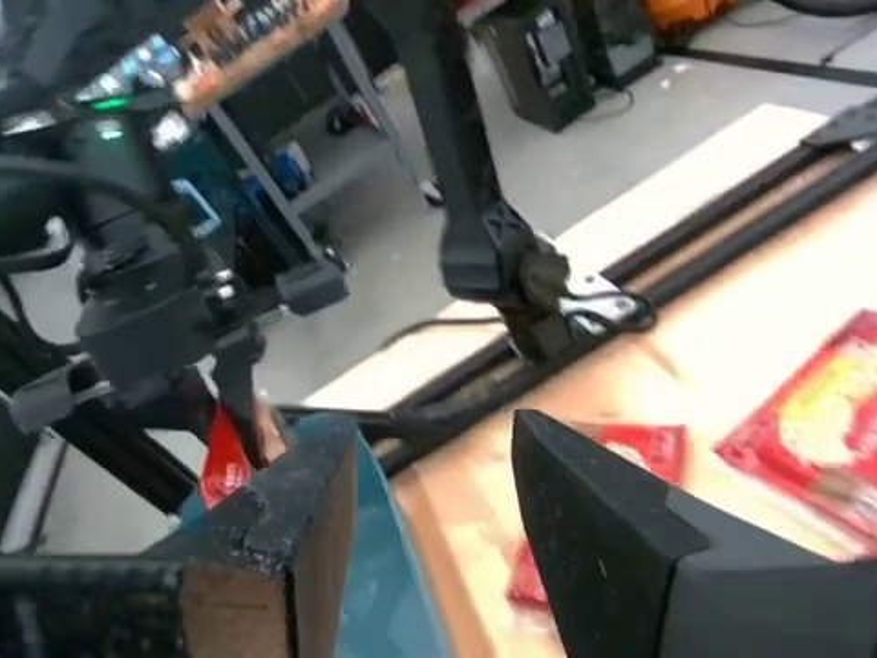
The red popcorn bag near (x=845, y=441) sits 40.4 cm from the gripper's fingertips.
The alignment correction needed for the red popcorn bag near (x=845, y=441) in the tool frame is 29.4 cm right and 14.4 cm down.
